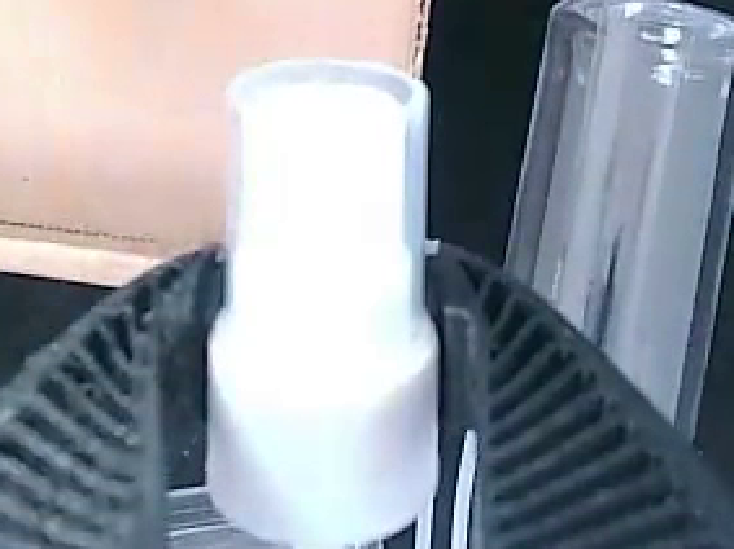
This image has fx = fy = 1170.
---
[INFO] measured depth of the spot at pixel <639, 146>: 24cm.
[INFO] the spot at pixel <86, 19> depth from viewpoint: 26cm.
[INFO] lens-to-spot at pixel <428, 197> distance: 26cm.
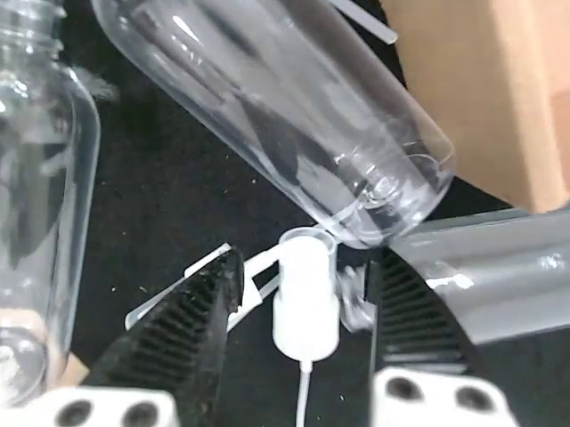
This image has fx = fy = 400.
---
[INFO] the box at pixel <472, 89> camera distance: 10cm.
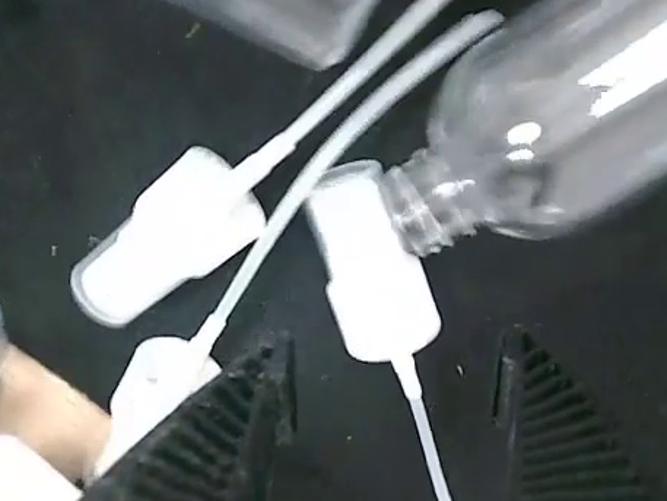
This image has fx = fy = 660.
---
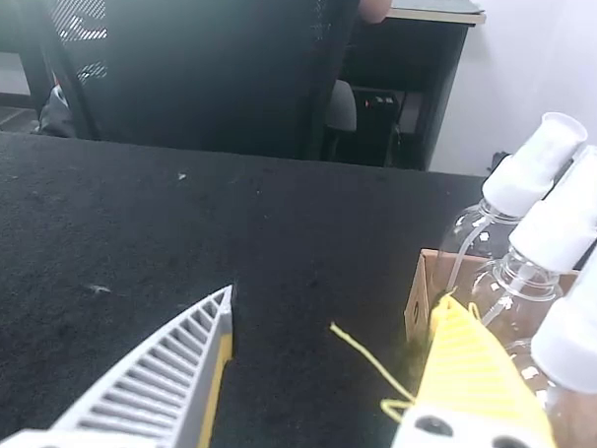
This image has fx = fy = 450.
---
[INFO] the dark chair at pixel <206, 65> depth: 68cm.
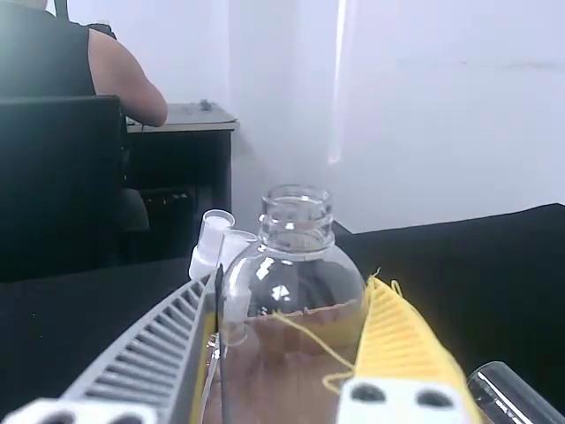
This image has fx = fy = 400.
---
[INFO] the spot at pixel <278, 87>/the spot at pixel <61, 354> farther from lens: The spot at pixel <278, 87>.
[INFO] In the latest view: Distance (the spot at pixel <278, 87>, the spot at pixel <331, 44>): 36cm.
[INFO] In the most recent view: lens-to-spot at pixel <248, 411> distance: 11cm.
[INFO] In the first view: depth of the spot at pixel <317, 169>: 12cm.
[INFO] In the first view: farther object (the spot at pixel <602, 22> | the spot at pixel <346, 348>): The spot at pixel <602, 22>.
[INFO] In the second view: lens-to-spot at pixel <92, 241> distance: 14cm.
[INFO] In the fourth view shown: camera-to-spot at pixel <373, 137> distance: 172cm.
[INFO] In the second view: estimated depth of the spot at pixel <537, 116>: 8cm.
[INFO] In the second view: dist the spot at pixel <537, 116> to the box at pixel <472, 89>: 2cm.
